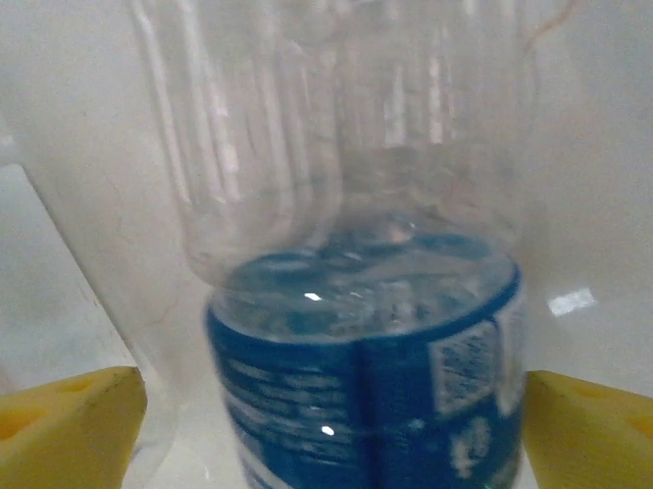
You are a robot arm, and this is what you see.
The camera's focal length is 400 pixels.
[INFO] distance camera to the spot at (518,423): 0.091 meters
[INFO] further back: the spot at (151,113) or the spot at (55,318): the spot at (55,318)
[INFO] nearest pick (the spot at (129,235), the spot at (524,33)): the spot at (524,33)
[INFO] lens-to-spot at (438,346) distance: 0.077 meters
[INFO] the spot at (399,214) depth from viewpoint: 0.111 meters
